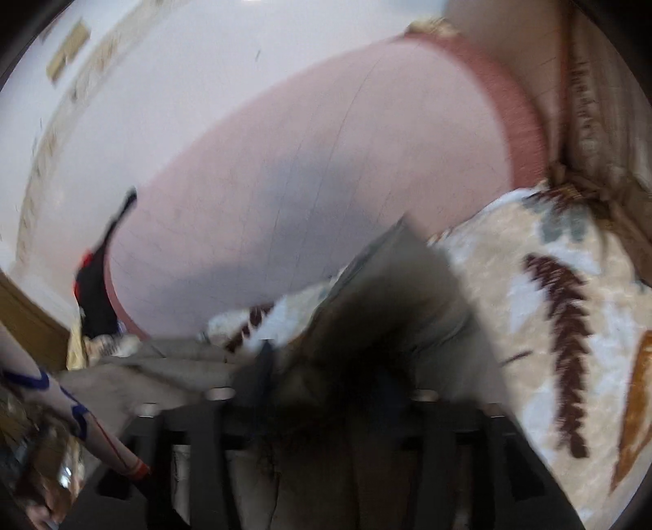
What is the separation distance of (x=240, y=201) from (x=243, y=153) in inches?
2.34

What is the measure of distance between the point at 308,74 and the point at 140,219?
0.339 metres

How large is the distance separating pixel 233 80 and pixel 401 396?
1.782 ft

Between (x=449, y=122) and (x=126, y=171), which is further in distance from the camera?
(x=126, y=171)

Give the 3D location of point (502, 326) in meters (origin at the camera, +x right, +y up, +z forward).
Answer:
(0.158, -0.039, 0.176)

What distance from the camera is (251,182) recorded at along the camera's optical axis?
251 mm

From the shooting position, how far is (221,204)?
263 mm

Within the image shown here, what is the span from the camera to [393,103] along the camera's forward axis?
8.06 inches

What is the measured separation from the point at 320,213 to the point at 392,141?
0.108 metres

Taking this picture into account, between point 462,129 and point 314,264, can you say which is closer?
point 462,129

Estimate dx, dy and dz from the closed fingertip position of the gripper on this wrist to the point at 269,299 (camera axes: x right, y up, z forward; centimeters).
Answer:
(-7.1, 1.4, 19.7)

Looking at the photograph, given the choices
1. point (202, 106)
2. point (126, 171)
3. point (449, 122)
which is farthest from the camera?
point (126, 171)

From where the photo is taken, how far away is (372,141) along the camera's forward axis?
0.220m

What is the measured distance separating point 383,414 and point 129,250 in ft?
1.410

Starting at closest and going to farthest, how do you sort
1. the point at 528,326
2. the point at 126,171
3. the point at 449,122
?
the point at 528,326
the point at 449,122
the point at 126,171

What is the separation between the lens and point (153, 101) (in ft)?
1.080

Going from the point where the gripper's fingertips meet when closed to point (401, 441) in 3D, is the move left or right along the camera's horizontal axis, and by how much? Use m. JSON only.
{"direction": "right", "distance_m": 0.021}

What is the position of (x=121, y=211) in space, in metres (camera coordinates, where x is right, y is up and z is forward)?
(-0.494, 0.174, 0.452)

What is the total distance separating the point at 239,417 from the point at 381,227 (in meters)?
0.245

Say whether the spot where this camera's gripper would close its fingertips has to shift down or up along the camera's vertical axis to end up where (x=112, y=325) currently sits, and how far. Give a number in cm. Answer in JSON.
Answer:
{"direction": "down", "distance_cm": 7.5}

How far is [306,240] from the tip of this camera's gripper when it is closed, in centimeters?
16.8

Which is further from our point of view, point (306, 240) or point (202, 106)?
point (202, 106)

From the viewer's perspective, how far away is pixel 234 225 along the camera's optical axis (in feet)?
0.875

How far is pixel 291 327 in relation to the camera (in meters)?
0.294

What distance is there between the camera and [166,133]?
39.5 centimetres

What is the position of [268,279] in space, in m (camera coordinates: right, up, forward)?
(-0.066, 0.003, 0.304)

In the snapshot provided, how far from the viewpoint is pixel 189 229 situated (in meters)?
0.278
